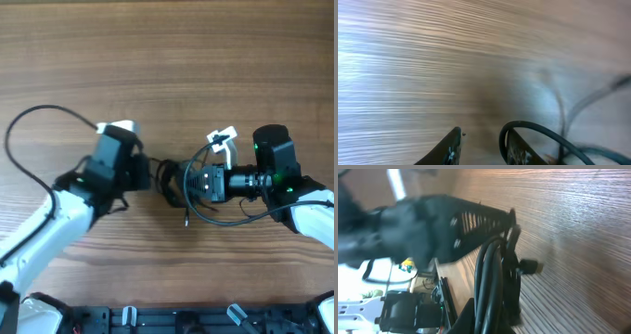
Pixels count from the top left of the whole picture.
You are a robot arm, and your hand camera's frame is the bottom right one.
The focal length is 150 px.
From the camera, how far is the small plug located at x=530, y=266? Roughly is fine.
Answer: Around 0.13m.
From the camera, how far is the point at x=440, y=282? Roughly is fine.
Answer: Around 0.50m.
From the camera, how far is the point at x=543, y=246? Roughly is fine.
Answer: Around 0.20m.
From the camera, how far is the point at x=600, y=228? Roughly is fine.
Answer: Around 0.14m.
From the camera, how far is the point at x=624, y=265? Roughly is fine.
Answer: Around 0.12m.
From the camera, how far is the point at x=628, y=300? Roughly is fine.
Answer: Around 0.12m.
